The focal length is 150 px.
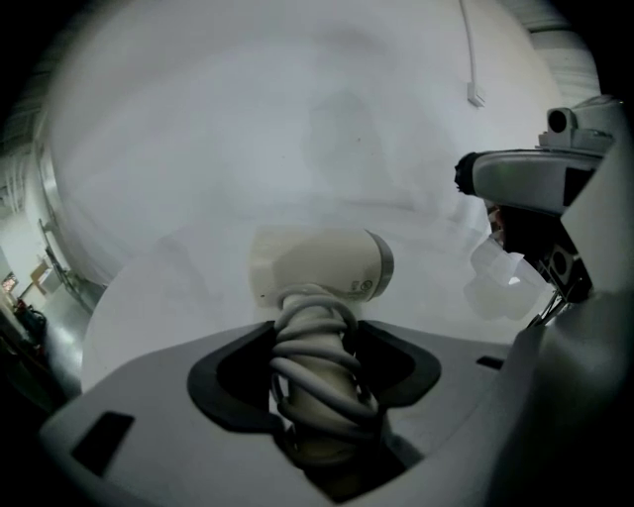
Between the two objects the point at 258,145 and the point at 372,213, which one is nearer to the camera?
the point at 258,145

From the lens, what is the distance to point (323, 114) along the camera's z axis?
0.37 meters

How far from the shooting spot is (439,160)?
0.45m

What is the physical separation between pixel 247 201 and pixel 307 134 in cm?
31.8

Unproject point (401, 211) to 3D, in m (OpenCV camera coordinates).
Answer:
(0.343, -0.160, 0.542)

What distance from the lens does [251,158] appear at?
1.424ft

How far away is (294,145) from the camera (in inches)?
16.60

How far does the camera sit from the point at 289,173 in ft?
1.55

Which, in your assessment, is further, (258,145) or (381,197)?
(381,197)

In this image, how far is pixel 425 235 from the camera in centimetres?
45.3

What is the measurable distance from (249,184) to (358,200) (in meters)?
0.40

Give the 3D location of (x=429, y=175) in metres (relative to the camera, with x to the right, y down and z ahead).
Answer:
(0.455, -0.304, 0.478)

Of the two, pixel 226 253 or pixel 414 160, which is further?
pixel 414 160

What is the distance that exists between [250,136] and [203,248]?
0.38m

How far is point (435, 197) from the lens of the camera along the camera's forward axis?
1.728 ft

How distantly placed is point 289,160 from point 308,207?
0.578 ft

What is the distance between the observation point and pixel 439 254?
0.39 m

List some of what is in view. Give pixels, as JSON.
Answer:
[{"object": "handle", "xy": [334, 375]}]
